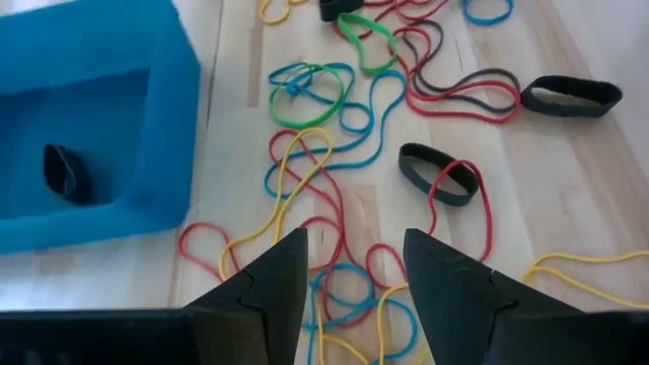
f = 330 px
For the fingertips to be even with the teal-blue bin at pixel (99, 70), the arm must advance 23 centimeters.
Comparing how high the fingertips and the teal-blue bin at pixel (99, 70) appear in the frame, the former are lower.
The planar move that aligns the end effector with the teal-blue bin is 23 centimeters to the left and 5 centimeters up.
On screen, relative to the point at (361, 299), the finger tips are higher.
